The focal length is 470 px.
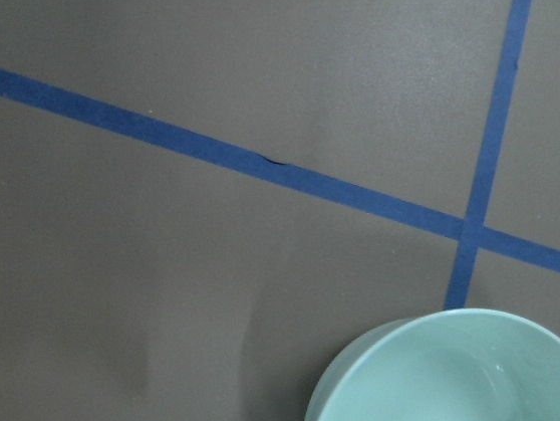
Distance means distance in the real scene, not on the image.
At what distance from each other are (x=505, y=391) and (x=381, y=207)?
0.095 metres

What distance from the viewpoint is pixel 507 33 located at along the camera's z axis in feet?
0.708

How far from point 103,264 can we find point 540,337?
16.4cm

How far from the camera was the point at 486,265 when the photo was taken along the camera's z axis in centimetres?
20.8

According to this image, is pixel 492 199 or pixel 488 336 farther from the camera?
pixel 492 199

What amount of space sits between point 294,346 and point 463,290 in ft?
0.260

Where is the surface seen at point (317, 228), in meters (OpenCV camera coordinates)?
(0.016, 0.008, 0.195)

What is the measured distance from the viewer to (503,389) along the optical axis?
19.6cm

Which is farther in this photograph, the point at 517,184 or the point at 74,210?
the point at 517,184

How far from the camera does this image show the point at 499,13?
21.6 cm

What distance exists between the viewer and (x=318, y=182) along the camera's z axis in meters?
0.197

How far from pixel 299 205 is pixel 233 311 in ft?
0.168

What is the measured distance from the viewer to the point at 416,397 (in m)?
0.194

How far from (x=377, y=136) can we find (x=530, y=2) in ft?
0.331

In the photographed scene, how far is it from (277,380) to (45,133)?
0.133 metres

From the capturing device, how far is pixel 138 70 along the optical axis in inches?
7.36

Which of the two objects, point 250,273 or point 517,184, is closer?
point 250,273

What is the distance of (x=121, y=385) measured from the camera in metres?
0.179

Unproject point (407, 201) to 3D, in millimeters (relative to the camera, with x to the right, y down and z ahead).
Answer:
(56, -4, 203)

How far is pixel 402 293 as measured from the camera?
0.200m

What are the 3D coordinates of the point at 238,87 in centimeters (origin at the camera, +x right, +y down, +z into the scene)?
(-1.7, -5.0, 19.3)
